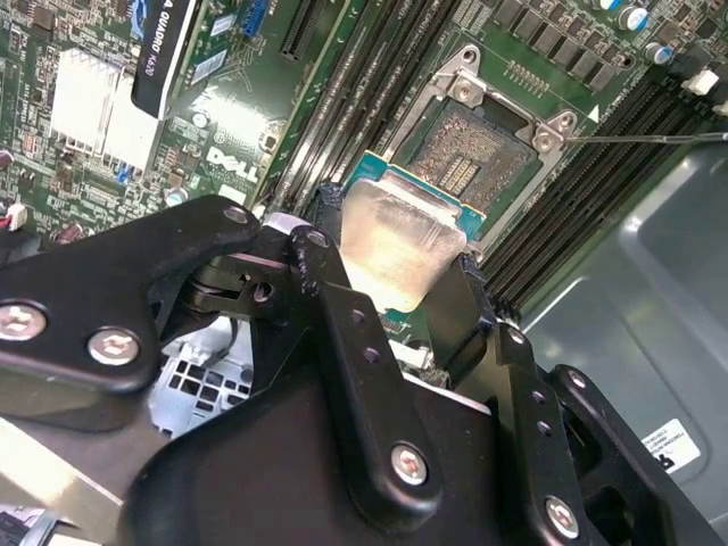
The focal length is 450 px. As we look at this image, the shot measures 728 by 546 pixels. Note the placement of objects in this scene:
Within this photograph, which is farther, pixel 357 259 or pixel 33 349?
pixel 357 259

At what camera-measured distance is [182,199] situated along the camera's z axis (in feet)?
0.77

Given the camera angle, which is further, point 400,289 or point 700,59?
point 700,59

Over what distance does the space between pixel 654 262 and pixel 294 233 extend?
0.609ft

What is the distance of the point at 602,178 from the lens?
22.3 centimetres

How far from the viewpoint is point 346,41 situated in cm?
18.6

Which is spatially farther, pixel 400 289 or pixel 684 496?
pixel 400 289

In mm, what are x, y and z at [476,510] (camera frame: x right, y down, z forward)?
(18, 37, 69)

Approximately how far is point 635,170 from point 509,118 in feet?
0.23

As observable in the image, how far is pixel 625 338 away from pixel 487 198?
0.09 m

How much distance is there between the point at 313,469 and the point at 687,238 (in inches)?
8.45

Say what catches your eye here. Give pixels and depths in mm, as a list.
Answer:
- cpu [404,245]: 145 mm
- thin lever rod [648,138]: 208 mm

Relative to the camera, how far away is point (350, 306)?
89 millimetres

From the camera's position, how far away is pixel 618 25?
18.4 centimetres

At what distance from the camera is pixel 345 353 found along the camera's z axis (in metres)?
0.08

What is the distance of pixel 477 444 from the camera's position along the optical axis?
82 millimetres

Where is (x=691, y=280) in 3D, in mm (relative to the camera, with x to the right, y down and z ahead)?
(142, 4, 193)

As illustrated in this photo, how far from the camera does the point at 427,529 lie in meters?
0.06
